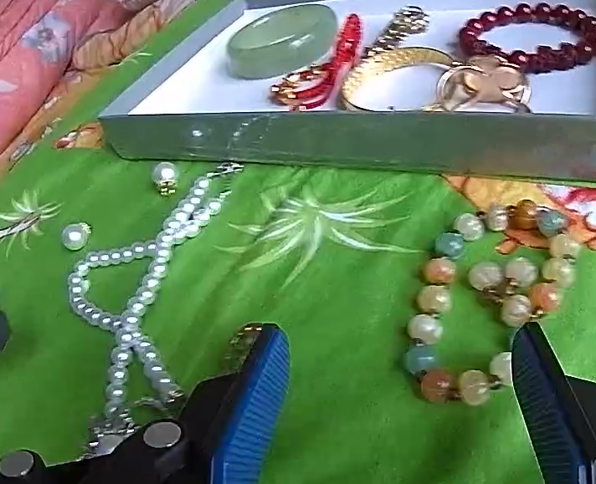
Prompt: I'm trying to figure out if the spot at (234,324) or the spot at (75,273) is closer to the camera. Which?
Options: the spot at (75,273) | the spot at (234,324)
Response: the spot at (234,324)

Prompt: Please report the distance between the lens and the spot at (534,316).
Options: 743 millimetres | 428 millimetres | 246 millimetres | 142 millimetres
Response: 142 millimetres

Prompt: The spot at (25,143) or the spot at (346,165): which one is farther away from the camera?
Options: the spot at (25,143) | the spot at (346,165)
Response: the spot at (25,143)

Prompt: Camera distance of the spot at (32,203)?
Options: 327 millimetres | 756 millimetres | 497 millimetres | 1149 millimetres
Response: 327 millimetres

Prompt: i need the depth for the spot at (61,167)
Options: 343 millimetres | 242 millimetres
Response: 343 millimetres

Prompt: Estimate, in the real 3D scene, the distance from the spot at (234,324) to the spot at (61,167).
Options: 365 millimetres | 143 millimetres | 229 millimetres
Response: 229 millimetres

